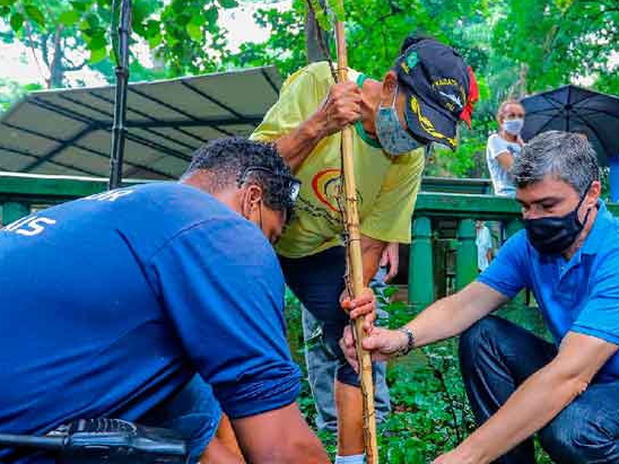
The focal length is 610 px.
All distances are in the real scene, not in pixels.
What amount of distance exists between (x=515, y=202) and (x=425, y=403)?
179cm

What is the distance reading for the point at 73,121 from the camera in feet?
28.9

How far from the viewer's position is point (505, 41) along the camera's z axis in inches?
533

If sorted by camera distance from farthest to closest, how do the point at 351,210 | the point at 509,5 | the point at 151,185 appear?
the point at 509,5 → the point at 351,210 → the point at 151,185

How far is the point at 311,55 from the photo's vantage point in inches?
247

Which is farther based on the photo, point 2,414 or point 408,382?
point 408,382

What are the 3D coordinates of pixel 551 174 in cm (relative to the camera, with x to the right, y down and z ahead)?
(92, -22, 225)

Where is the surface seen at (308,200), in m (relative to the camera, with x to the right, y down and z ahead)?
(0.01, -0.15, 2.99)

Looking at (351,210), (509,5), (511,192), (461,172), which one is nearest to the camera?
(351,210)

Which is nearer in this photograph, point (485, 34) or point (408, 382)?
point (408, 382)

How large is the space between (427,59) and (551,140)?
23.2 inches

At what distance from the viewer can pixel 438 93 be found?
244 cm

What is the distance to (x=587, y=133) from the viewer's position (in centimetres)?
863

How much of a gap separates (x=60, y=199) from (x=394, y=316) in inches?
92.2

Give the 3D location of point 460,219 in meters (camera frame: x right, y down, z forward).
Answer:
(1.18, -0.10, 4.66)

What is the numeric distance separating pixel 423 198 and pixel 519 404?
2634 millimetres

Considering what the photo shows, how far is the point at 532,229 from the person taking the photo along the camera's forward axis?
7.68 ft

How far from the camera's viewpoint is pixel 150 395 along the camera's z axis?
1453mm

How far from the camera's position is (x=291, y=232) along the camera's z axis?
3075mm

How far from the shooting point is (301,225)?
3.06m

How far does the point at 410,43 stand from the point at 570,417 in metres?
1.62

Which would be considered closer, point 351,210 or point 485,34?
point 351,210

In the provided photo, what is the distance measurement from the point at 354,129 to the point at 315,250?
0.64 meters
